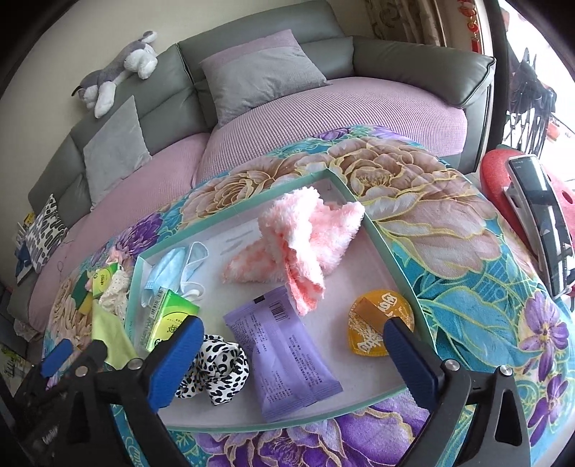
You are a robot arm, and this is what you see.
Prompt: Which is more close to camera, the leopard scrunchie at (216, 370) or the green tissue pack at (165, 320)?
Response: the leopard scrunchie

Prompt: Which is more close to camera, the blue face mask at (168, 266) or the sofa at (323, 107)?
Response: the blue face mask

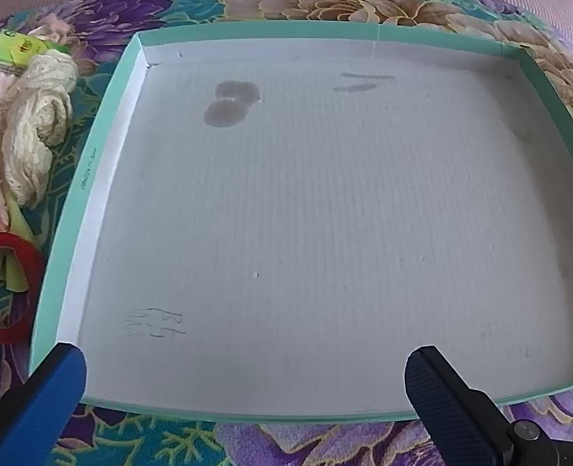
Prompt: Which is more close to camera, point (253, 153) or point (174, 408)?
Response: point (174, 408)

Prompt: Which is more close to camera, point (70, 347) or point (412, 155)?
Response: point (70, 347)

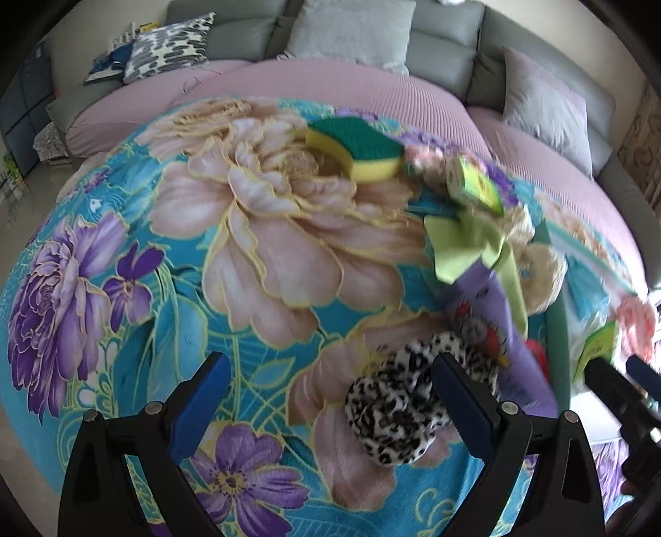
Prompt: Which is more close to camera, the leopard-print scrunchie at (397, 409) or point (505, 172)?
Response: the leopard-print scrunchie at (397, 409)

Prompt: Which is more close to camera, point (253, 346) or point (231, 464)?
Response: point (231, 464)

